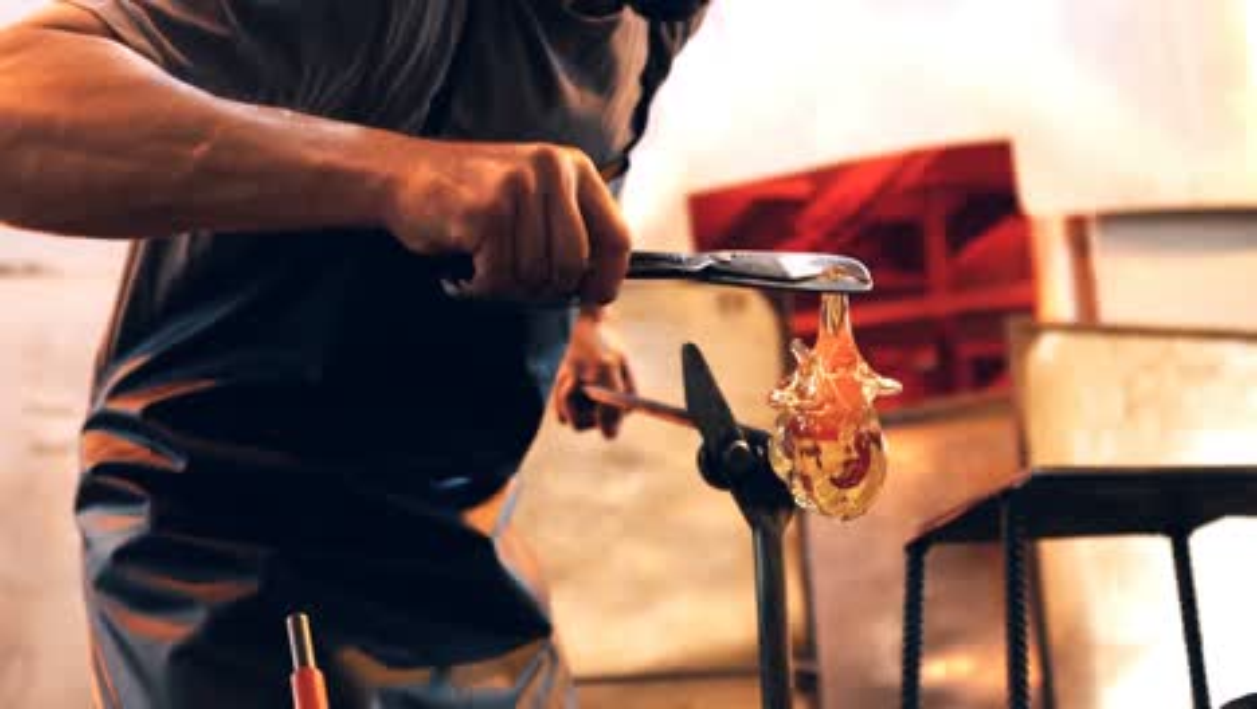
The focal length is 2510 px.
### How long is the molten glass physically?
0.13 m

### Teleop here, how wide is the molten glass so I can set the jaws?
0.06 m

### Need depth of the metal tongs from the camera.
1.40 m

